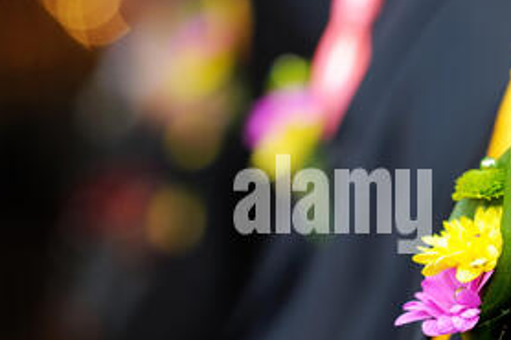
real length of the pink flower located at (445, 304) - 1.8 inches
